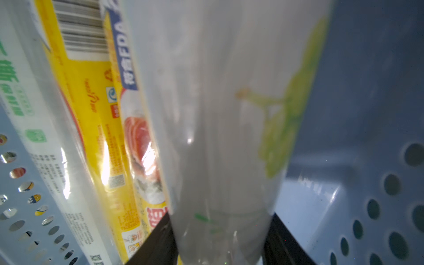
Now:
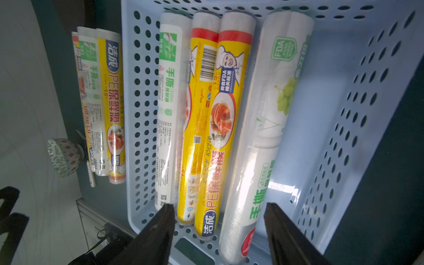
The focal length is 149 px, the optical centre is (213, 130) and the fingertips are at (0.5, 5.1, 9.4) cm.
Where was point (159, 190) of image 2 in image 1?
[84, 250]
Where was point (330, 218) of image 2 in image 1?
out of view
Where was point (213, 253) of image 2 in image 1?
out of view
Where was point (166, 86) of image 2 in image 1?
[0, 82]
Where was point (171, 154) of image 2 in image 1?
[79, 203]
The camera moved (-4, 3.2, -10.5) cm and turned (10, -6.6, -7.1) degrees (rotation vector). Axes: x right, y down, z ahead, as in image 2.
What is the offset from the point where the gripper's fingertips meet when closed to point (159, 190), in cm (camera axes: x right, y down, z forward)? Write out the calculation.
Match in image 1: (84, 250)
Lens distortion: small
Without the rotation = (84, 250) rotated by (-10, 6.6, 7.1) degrees = (79, 266)
Parallax in x = 79 - 159 = -80 px
Pixels from centre = 79 - 213 = -134 px
Depth = (focal length * move right - pixels from centre * move ahead) / parallax = (149 * (-4) - (-134) * (-10.5)) / (-80) = (-596 - 1407) / (-80) = -2003 / (-80) = 25.0 cm
Right of the camera ~ -9.0 cm
Down from the camera ~ 9.4 cm
Offset = (right, down, depth) - fingertips = (-9.0, 9.4, 25.0) - (0.5, 5.1, 9.4) = (-9.5, 4.3, 15.6) cm
If I closed now, would that point be between the fingertips? no
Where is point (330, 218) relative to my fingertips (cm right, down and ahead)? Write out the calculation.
Match in image 1: out of view, so can't triangulate
Depth ~ 12.1 cm
Right of the camera ~ 9.5 cm
Down from the camera ~ 6.7 cm
Offset = (right, down, depth) - fingertips = (9.5, 6.7, 12.1) - (0.5, 5.1, 9.4) = (9.0, 1.6, 2.7) cm
If I closed now, would that point be between the fingertips? no
